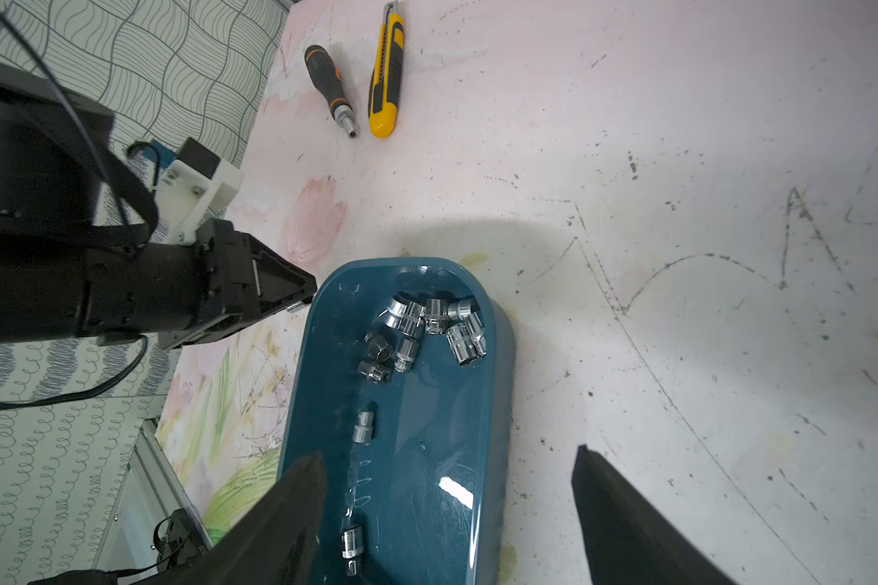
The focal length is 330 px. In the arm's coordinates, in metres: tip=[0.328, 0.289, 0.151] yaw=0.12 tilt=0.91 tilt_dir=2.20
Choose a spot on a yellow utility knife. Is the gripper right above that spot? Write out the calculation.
Yellow utility knife: at (388, 66)
Spot straight below the gripper: (563, 431)
Error right in the image ≈ -0.143 m
Error up in the image ≈ 0.332 m
Image right, in the arm's axes = (cos(yaw), sin(yaw)) = (cos(0.12), sin(0.12)) = (0.993, 0.120)
Image up, in the arm's axes = (-sin(yaw), cos(yaw)) = (-0.120, 0.993)
Move = error right × image right + error up × image up = -0.143 × (0.993, 0.120) + 0.332 × (-0.120, 0.993) = (-0.182, 0.313) m
Goal = tip + move = (0.328, 0.289) + (-0.182, 0.313) = (0.146, 0.602) m
Length of the move = √((-0.182)² + 0.313²) = 0.362 m
Lined up (within 0.02 m)? 0.362 ≥ 0.02, so no
